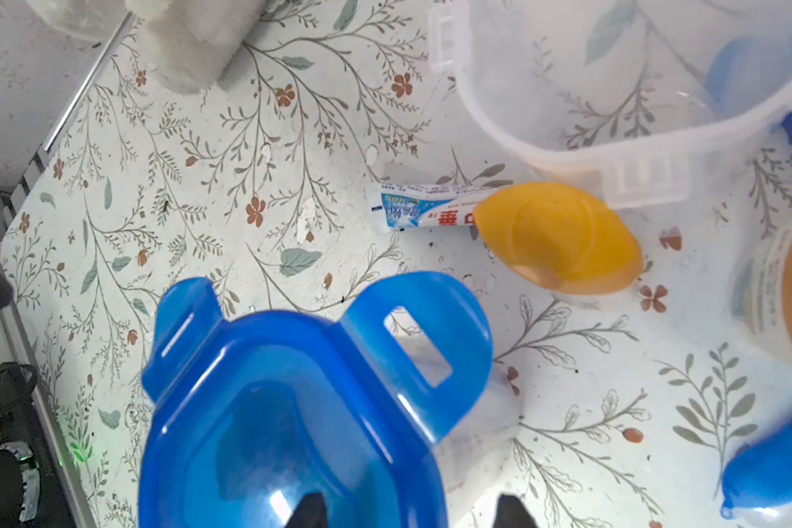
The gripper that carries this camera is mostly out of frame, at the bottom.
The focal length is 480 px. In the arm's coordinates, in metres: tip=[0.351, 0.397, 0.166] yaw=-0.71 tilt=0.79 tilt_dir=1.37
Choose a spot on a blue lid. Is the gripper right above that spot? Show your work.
Blue lid: pixel (298, 404)
Where the gripper would land: (413, 524)
Gap right in the picture ≈ -0.028 m
Gap up in the picture ≈ 0.021 m
Picture right, in the arm's axes = (cos(yaw), sin(yaw)) = (cos(-0.71), sin(-0.71)) = (0.758, -0.652)
Picture up, in the arm's axes = (-sin(yaw), cos(yaw)) = (0.652, 0.758)
Move = gap right × picture right + gap up × picture up = -0.028 × (0.758, -0.652) + 0.021 × (0.652, 0.758) = (-0.008, 0.034) m
Target = tip + move = (0.351, 0.397) + (-0.008, 0.034) = (0.343, 0.431) m
Length of the move = √((-0.008)² + 0.034²) = 0.035 m
Lined up (within 0.02 m)? 0.035 ≥ 0.02, so no
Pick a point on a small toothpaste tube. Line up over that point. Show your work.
Small toothpaste tube: pixel (408, 204)
Where the gripper would land: (413, 524)
Gap right in the picture ≈ -0.066 m
Gap up in the picture ≈ 0.106 m
Picture right, in the arm's axes = (cos(yaw), sin(yaw)) = (cos(-0.71), sin(-0.71)) = (0.758, -0.652)
Picture up, in the arm's axes = (-sin(yaw), cos(yaw)) = (0.652, 0.758)
Move = gap right × picture right + gap up × picture up = -0.066 × (0.758, -0.652) + 0.106 × (0.652, 0.758) = (0.019, 0.123) m
Target = tip + move = (0.351, 0.397) + (0.019, 0.123) = (0.370, 0.520) m
Length of the move = √(0.019² + 0.123²) = 0.124 m
Lined up before moving (within 0.02 m)? 0.124 ≥ 0.02, so no
